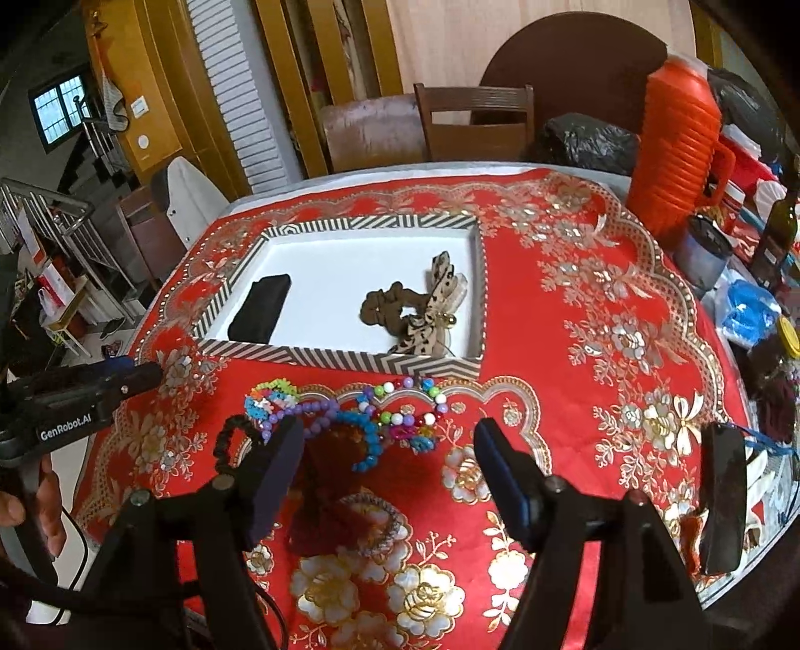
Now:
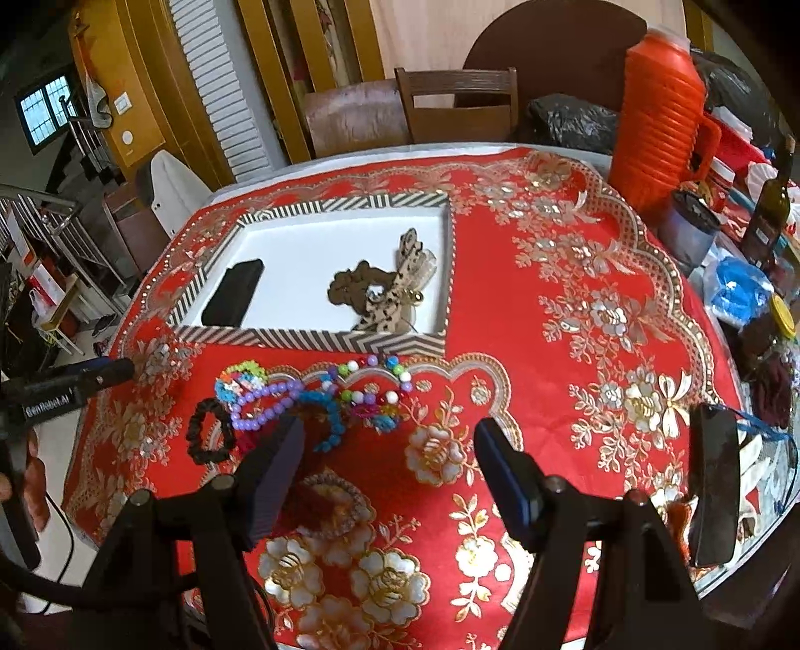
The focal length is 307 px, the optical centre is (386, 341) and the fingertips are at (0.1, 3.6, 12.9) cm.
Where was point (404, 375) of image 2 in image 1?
[440, 397]
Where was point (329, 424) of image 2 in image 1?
[366, 444]
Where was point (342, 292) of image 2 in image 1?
[375, 313]
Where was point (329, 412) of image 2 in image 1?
[367, 433]
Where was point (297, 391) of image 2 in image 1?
[334, 411]
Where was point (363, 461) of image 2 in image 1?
[400, 481]
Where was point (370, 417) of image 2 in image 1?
[408, 438]
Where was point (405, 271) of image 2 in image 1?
[438, 294]
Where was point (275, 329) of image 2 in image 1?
[309, 348]
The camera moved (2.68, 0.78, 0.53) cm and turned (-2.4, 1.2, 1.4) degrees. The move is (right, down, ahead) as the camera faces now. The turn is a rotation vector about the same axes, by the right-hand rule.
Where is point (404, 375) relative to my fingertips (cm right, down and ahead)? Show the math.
Same point in image 1: (440, 397)
Lens distortion: small
Without the rotation = (440, 397) rotated by (2.4, -1.2, -1.4) degrees = (434, 382)
Parallax in x = 434 - 404 = 30 px
Pixels from centre = 434 - 386 = 48 px
Depth = (focal length * move right - pixels from centre * move ahead) / parallax = (307 * 2.68 - 48 * 0.53) / 30 = (822.76 - 25.44) / 30 = 797.32 / 30 = 26.6 cm
Right of the camera = (x - centre x) * depth / focal length = (404 - 386) * 26.6 / 307 = 1.6 cm
Down from the camera = (y - centre y) * depth / focal length = (375 - 341) * 26.6 / 307 = 2.9 cm
From the fingertips = (right, down, depth) - fingertips = (1.6, 2.9, 26.6) - (0.1, 3.6, 12.9) = (1.5, -0.7, 13.7) cm
Would the fingertips close on that exact spot? no
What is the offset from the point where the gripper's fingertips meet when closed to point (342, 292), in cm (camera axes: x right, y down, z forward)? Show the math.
Same point in image 1: (375, 313)
Lens distortion: small
Without the rotation = (375, 313) rotated by (2.4, -1.2, -1.4) degrees = (368, 300)
Parallax in x = 368 - 342 = 26 px
Pixels from centre = 368 - 386 = -18 px
Depth = (focal length * move right - pixels from centre * move ahead) / parallax = (307 * 2.68 - (-18) * 0.53) / 26 = (822.76 - (-9.54)) / 26 = 832.3 / 26 = 32.0 cm
Right of the camera = (x - centre x) * depth / focal length = (342 - 386) * 32.0 / 307 = -4.6 cm
Down from the camera = (y - centre y) * depth / focal length = (292 - 341) * 32.0 / 307 = -5.1 cm
From the fingertips = (right, down, depth) - fingertips = (-4.6, -5.1, 32.0) - (0.1, 3.6, 12.9) = (-4.7, -8.7, 19.1) cm
Would the fingertips close on that exact spot? no
